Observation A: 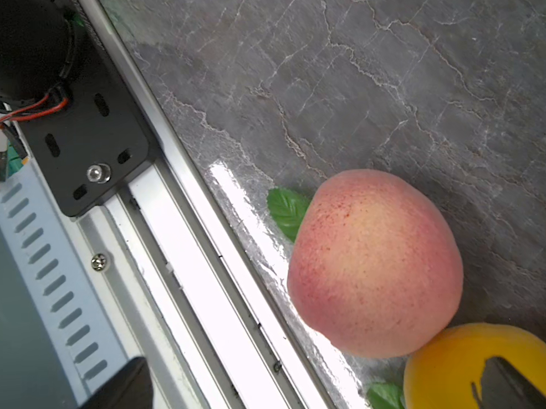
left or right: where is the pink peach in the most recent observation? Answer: right
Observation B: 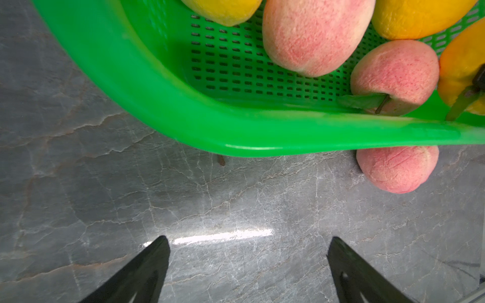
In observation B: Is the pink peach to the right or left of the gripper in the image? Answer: right
